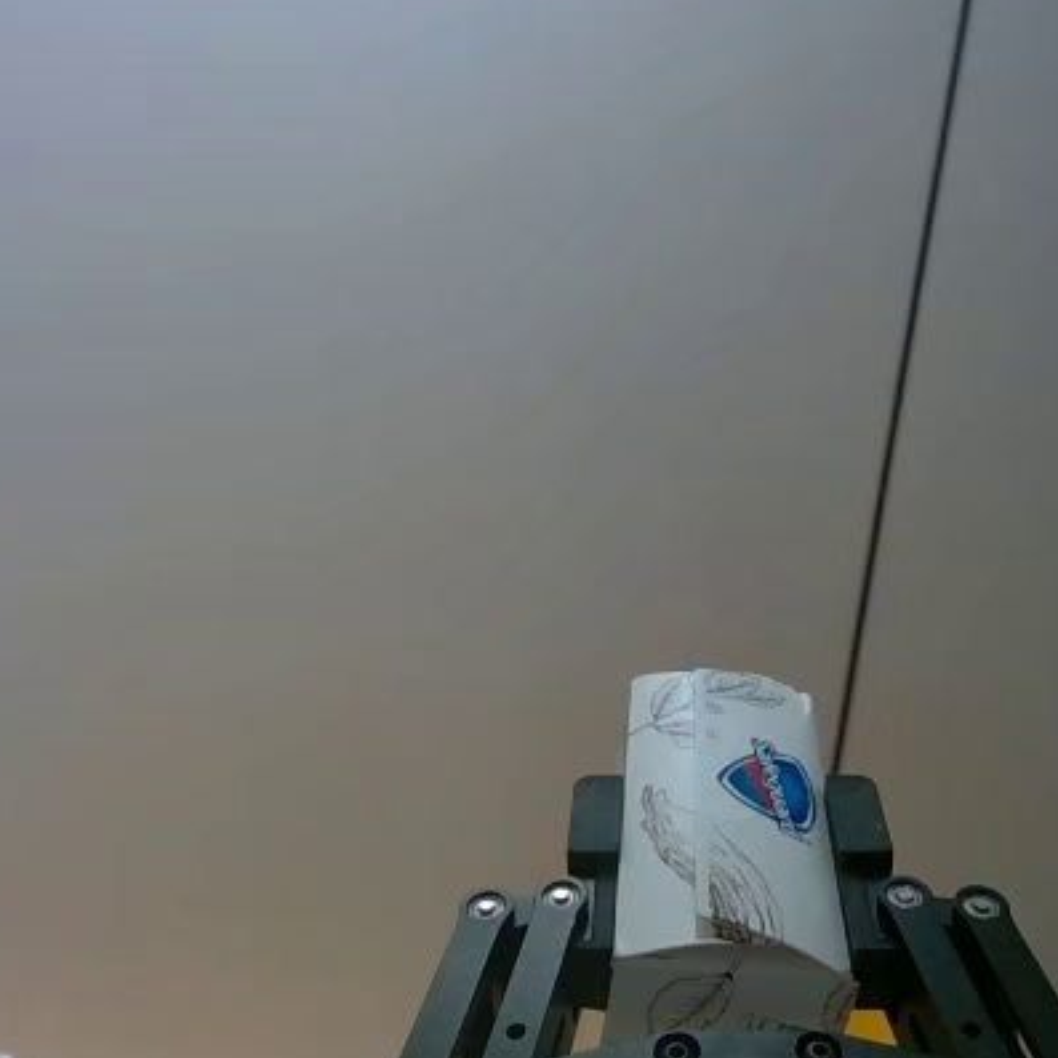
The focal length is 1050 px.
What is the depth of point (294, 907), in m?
0.462
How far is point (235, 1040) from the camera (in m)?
0.467
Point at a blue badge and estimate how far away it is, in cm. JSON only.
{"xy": [768, 779], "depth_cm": 16.3}
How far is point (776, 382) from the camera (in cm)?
45.7
